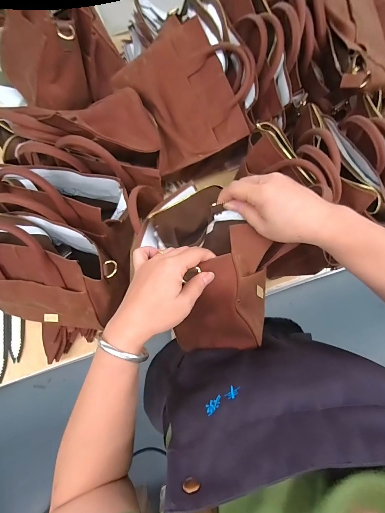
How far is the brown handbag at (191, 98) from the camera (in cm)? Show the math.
Opposite edges: (196, 17), (164, 179)
Actual size ~ 34.1 cm
Size in the image = sqrt((196 - 164)**2 + (179 - 17)**2) = 165 px
Focal length ~ 260 px
Distance from the camera = focal length * actual size / size in the image = 260 * 34.1 / 165 = 53.7 cm
